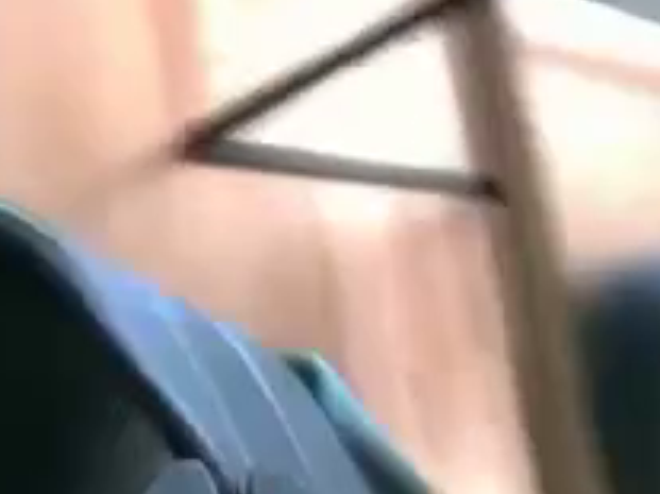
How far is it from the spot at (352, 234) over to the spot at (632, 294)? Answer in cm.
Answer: roughly 20.3 centimeters
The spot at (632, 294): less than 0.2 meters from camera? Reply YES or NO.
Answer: NO
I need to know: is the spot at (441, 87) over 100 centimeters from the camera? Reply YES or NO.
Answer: NO
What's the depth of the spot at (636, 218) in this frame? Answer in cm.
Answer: roughly 32.6 centimeters
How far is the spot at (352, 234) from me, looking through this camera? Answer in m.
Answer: roughly 0.464 meters
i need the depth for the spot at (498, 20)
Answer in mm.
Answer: roughly 313 millimeters
